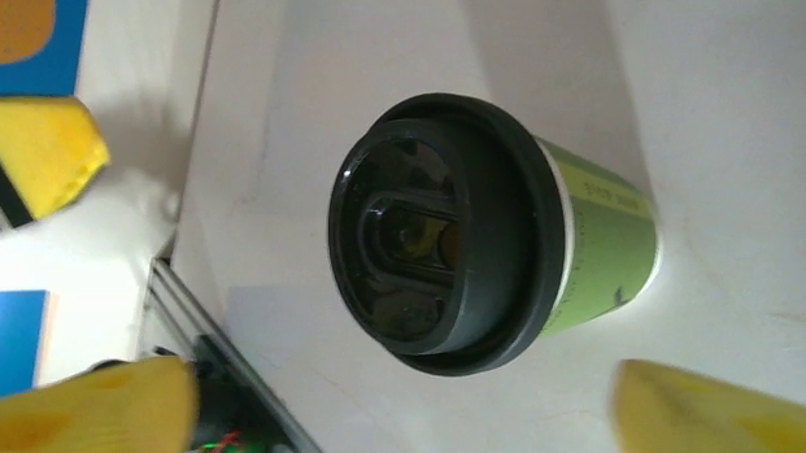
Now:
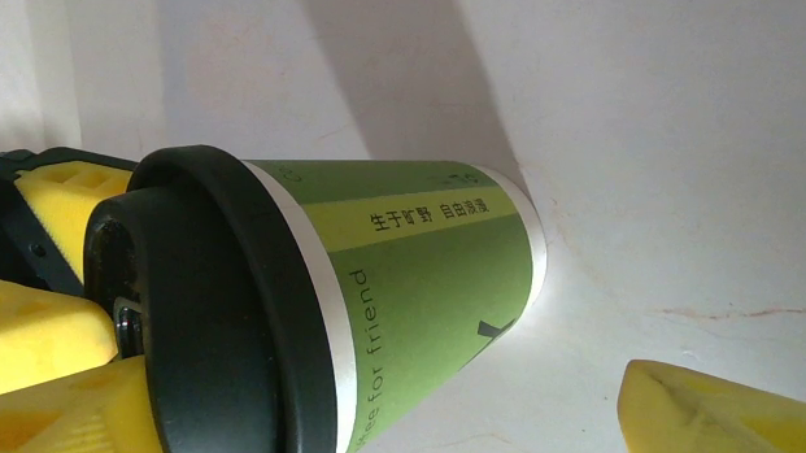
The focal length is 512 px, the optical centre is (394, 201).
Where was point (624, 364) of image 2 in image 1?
[729, 355]
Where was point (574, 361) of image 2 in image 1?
[681, 350]
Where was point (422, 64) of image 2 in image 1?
[584, 97]
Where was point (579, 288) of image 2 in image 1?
[697, 289]
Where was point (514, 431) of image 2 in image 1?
[609, 408]
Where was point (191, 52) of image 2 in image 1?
[348, 58]
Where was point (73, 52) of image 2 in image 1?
[213, 42]
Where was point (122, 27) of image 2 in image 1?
[277, 29]
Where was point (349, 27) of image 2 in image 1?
[520, 60]
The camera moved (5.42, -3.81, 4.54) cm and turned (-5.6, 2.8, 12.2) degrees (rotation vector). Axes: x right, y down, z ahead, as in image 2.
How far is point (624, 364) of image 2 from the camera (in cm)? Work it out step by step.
In image 1: (729, 355)
Lens distortion: small
Without the rotation = (729, 355) rotated by (5.6, -2.8, -12.2) degrees = (708, 231)
Shift in y = 231 − 364 = -133 px
Pixels from centre = 231 − 201 = 30 px
Depth = (focal length × move down − pixels from centre × move ahead) ÷ shift = (512 × (-3.81) − 30 × 4.54) ÷ (-133) = (-1950.72 − 136.2) ÷ (-133) = -2086.92 ÷ (-133) = 15.7 cm
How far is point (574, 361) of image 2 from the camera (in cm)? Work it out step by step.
In image 1: (681, 350)
Lens distortion: small
Without the rotation = (681, 350) rotated by (5.6, -2.8, -12.2) degrees = (663, 236)
Shift in y = 236 − 361 = -125 px
Pixels from centre = 236 − 201 = 35 px
Depth = (focal length × move down − pixels from centre × move ahead) ÷ shift = (512 × (-3.81) − 35 × 4.54) ÷ (-125) = (-1950.72 − 158.9) ÷ (-125) = -2109.62 ÷ (-125) = 16.9 cm
